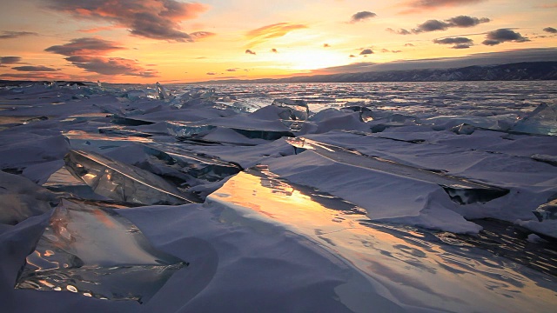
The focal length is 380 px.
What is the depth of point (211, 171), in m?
2.945
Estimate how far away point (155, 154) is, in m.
3.255
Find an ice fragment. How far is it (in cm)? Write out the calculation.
Pixel: (96, 255)
Endpoints: (35, 248), (186, 265)
Size in the image = sqrt((186 - 35)**2 + (265 - 248)**2) = 152 px
True size ~ 52.9 cm
Depth = focal length * true size / size in the image = 380 * 52.9 / 152 = 132.2 cm
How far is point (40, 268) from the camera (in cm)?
120.8
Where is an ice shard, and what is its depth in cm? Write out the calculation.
Pixel: (403, 170)
Endpoints: (286, 139), (504, 195)
Size in the image = sqrt((504 - 286)**2 + (195 - 139)**2) = 225 px
True size ~ 155.9 cm
Depth = focal length * true size / size in the image = 380 * 155.9 / 225 = 263.3 cm
